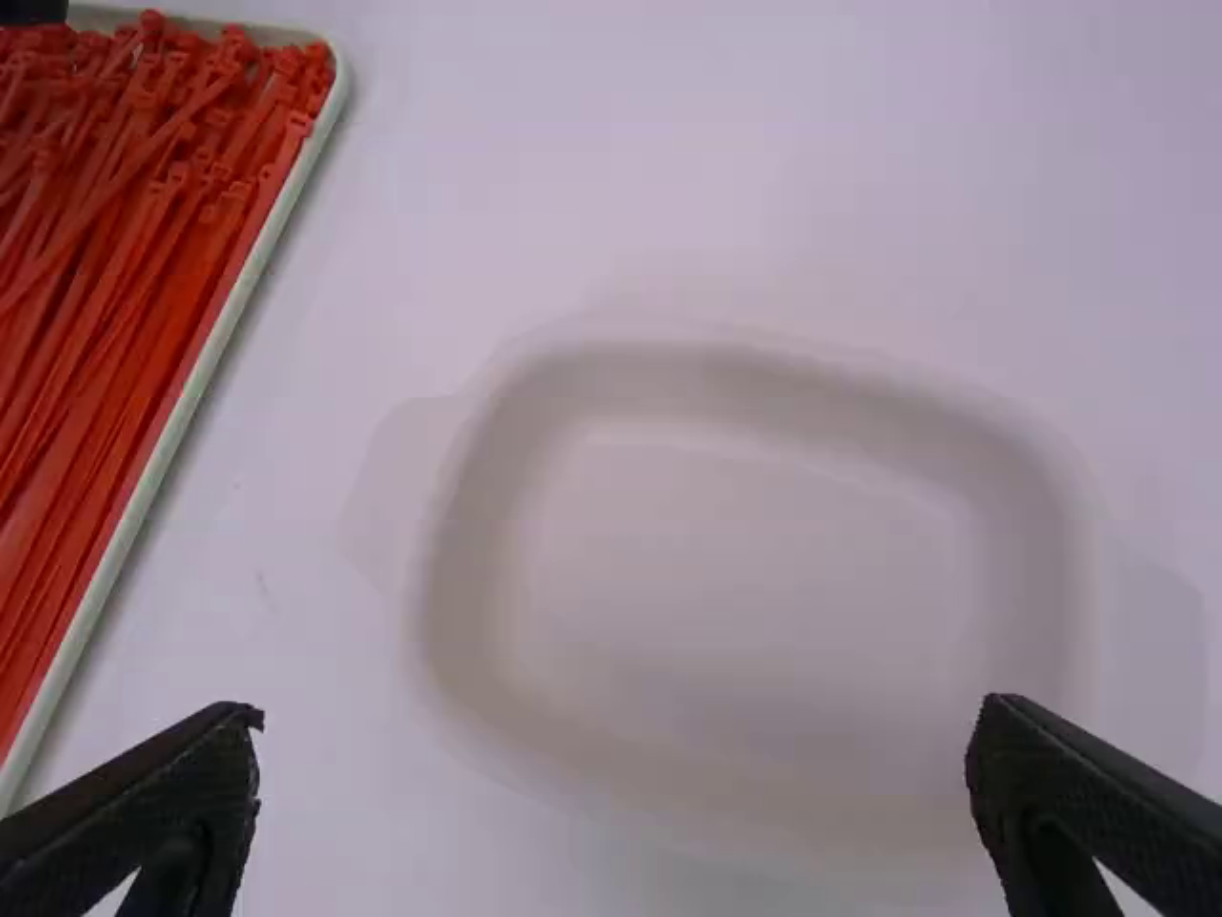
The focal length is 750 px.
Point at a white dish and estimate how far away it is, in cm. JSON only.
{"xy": [739, 572], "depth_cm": 24.6}
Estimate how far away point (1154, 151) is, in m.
0.282
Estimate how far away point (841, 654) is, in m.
0.234
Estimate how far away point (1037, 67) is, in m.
0.301
